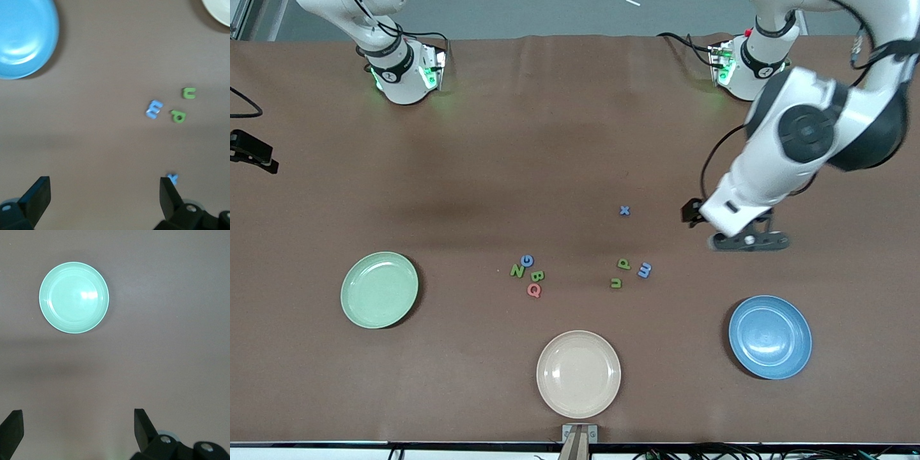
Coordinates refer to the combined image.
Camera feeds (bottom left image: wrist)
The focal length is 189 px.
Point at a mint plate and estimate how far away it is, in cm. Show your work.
Position in the image: (73, 297)
Edges: (73, 262), (73, 333)
Span in the image = 333 - 262 = 71 px
True span ~ 19.9 cm
Distance from the camera = focal length * true span / span in the image = 189 * 19.9 / 71 = 53.0 cm
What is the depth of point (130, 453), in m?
0.641
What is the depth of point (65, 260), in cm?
53.7
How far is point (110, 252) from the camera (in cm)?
53.0
